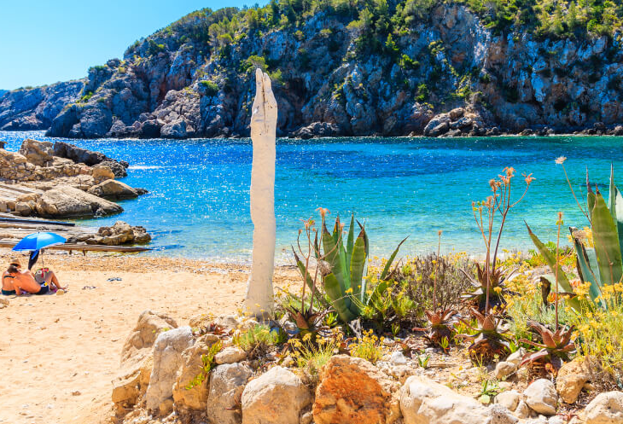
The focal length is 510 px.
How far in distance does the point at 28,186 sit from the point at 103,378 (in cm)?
2300

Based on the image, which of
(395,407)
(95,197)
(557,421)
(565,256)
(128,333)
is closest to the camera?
(557,421)

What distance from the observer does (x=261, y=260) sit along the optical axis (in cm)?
548

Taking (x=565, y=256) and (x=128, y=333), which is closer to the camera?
(x=565, y=256)

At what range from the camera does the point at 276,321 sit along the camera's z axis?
216 inches

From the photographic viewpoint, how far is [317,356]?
14.9 ft

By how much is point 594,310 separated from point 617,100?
2871 inches

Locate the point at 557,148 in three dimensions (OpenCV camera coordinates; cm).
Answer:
(2475, -641, 4799)

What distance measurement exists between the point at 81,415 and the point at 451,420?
13.6ft

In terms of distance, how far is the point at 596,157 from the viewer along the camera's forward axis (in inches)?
1504

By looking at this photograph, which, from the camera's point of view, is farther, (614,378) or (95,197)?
(95,197)

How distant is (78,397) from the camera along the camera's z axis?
6315 mm

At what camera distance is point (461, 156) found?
45.5 m

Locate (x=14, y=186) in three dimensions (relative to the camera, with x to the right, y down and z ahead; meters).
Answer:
(-13.80, -1.29, 25.97)

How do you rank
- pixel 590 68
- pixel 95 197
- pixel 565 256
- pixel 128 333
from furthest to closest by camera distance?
pixel 590 68, pixel 95 197, pixel 128 333, pixel 565 256

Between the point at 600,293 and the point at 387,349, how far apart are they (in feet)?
6.46

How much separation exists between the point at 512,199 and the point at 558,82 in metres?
54.7

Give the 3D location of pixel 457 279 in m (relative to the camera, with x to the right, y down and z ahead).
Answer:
(1.76, 0.80, 5.94)

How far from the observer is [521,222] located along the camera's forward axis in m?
16.6

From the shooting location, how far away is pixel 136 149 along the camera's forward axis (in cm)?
7883

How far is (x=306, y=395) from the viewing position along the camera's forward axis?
14.4 ft

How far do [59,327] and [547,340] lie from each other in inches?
314

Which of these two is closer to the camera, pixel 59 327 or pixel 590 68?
pixel 59 327
